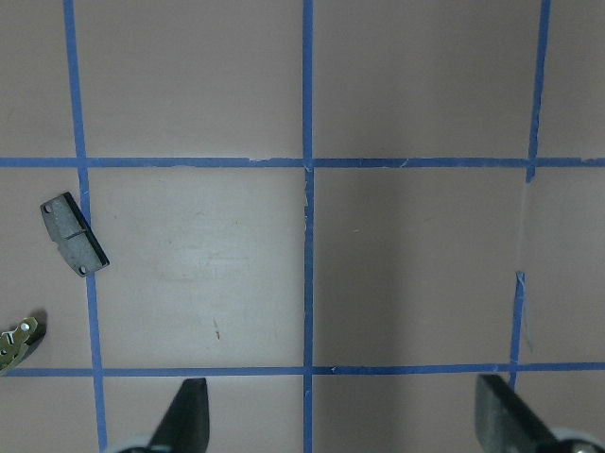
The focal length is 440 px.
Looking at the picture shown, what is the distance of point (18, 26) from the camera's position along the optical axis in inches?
17.32

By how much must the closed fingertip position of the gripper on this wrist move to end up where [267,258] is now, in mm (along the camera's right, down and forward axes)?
(-55, -24, 327)

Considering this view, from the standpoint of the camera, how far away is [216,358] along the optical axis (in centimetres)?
50.4

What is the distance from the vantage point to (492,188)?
480 millimetres

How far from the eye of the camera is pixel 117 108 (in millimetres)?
456

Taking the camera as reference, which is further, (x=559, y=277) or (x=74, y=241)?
(x=559, y=277)

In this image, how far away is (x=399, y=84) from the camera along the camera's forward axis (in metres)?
0.46

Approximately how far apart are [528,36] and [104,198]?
0.48 metres

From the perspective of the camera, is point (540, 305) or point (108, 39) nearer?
point (108, 39)

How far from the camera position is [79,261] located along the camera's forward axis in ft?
1.55

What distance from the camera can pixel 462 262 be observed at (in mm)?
493

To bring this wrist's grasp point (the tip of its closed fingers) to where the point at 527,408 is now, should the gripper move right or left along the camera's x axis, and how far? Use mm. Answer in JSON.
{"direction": "right", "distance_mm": 50}

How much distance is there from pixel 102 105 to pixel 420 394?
0.48 meters

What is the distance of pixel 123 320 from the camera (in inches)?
19.45

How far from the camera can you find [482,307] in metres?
0.50

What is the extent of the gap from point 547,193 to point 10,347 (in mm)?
608

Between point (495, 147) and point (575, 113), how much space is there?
0.09 metres

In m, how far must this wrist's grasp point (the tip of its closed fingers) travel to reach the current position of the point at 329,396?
0.38

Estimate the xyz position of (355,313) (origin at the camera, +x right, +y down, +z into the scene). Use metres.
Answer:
(0.058, 0.098, 0.500)

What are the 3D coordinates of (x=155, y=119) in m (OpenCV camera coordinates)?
(-0.157, -0.114, 0.459)

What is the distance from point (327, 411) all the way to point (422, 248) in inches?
8.73

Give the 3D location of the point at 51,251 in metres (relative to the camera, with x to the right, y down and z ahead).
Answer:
(-0.277, 0.025, 0.479)

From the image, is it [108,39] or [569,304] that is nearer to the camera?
[108,39]

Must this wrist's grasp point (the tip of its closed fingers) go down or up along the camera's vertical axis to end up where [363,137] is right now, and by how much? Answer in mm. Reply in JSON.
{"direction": "up", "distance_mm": 155}

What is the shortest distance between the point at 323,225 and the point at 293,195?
46mm
